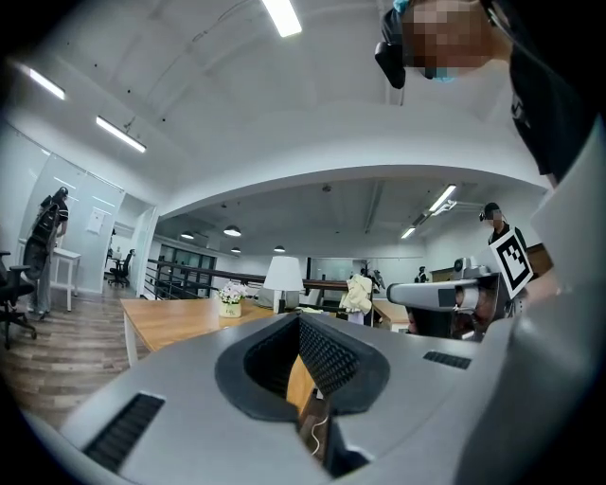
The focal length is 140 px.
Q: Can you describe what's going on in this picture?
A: A wide-angle view looks out over a gripper with dark textured pads into a large indoor workspace with a pale ceiling and strip lights. A wooden table ahead holds a few items, including some flowers. Several people are around the room, one of them leaning in close at the upper right.
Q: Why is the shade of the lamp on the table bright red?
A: It isn't red; the shade is white.
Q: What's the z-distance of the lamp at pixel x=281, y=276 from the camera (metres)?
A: Estimated at 0.67 m.
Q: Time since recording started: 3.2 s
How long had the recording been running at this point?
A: It had been running for 3.2 seconds.
